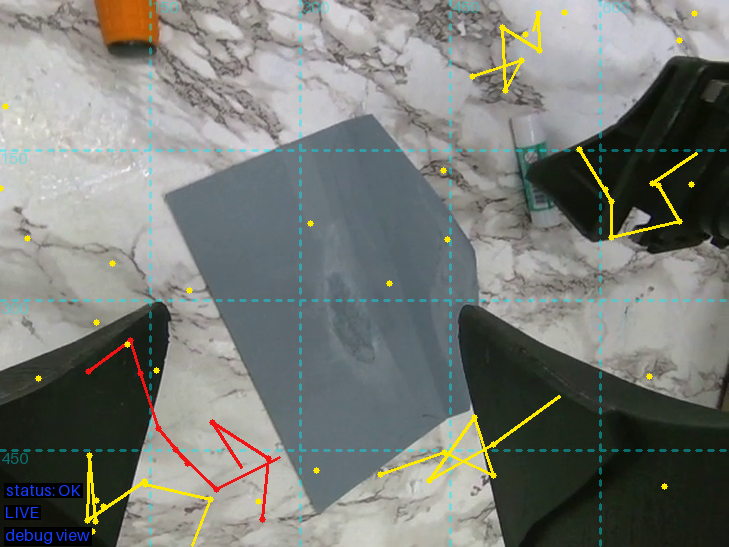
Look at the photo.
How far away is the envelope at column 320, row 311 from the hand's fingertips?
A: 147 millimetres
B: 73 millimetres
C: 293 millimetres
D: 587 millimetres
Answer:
A
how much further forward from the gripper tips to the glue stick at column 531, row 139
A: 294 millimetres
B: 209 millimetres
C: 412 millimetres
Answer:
B
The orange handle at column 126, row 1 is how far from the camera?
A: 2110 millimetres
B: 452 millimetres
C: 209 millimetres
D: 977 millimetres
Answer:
C
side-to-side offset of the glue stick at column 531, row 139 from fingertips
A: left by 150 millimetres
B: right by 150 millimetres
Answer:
B
